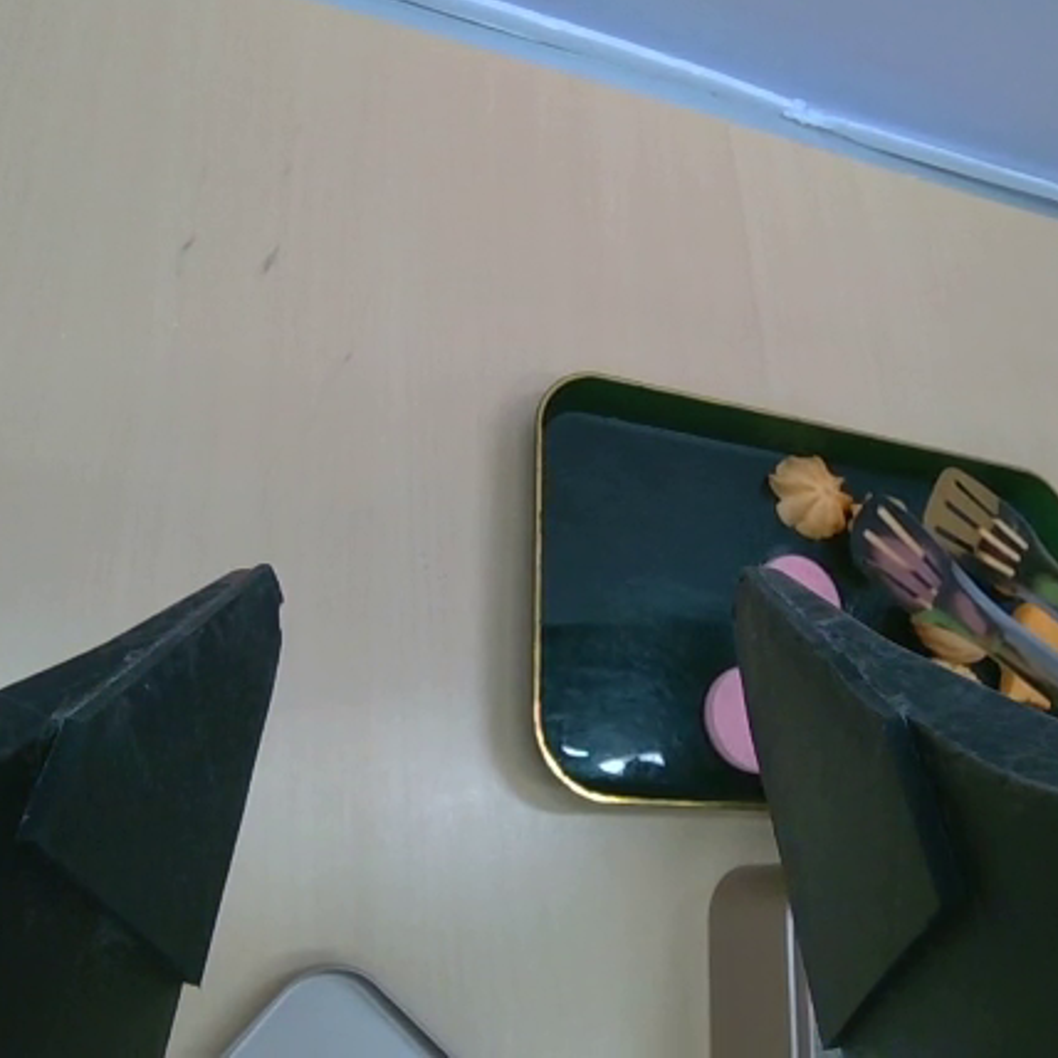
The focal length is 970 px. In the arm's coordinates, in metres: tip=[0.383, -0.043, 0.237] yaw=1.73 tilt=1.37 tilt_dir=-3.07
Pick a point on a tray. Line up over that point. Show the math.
Tray: at (653, 503)
Going straight down, the gripper lands at: (285, 792)
Offset right in the image ~ 0.148 m
Offset up in the image ~ 0.133 m
Image right, in the arm's axes = (cos(yaw), sin(yaw)) = (cos(1.73), sin(1.73)) = (-0.159, 0.987)
Image up, in the arm's axes = (-sin(yaw), cos(yaw)) = (-0.987, -0.159)
Move = offset right * image right + offset up * image up = 0.148 * (-0.159, 0.987) + 0.133 * (-0.987, -0.159) = (-0.155, 0.125) m
New position = tip + move = (0.383, -0.043) + (-0.155, 0.125) = (0.228, 0.082) m
Length of the move = sqrt((-0.155)**2 + 0.125**2) = 0.199 m
Already lined up (within 0.02 m)? 0.199 >= 0.02, so no
